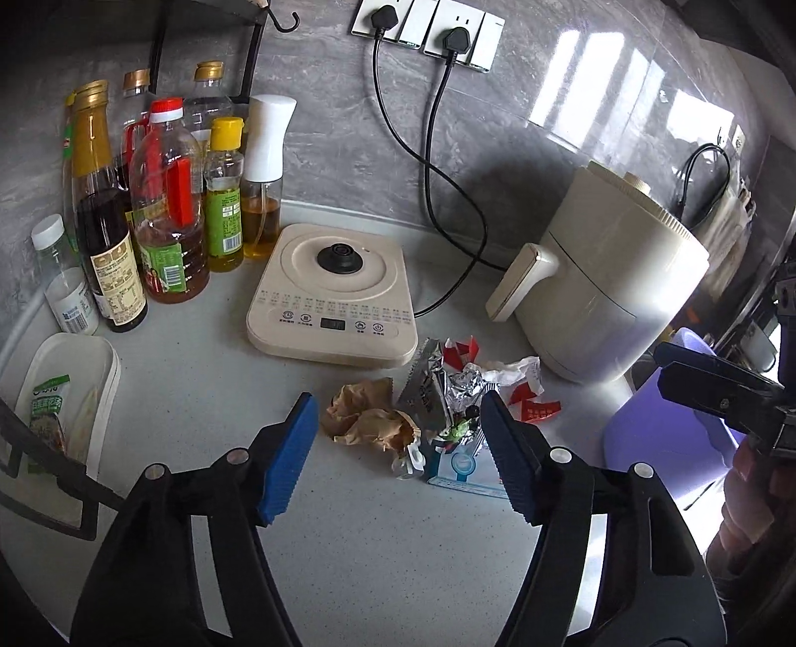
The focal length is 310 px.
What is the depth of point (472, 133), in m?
0.351
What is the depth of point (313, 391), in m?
0.262
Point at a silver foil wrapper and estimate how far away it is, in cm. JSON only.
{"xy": [423, 383], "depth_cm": 24.1}
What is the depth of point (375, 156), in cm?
36.9
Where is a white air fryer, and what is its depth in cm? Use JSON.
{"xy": [612, 284], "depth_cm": 27.1}
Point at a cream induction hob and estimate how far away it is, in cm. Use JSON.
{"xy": [336, 294], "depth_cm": 32.4}
